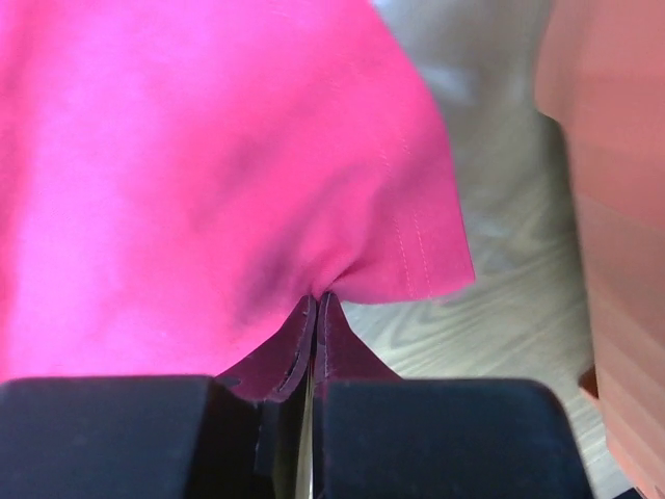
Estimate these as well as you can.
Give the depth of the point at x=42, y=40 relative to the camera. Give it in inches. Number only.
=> 4.1
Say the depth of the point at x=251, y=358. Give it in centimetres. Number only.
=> 8.9
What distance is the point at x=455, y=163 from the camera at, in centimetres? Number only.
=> 13.8
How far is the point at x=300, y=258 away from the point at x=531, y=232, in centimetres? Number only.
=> 8.7
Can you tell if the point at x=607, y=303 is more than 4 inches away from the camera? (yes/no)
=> yes
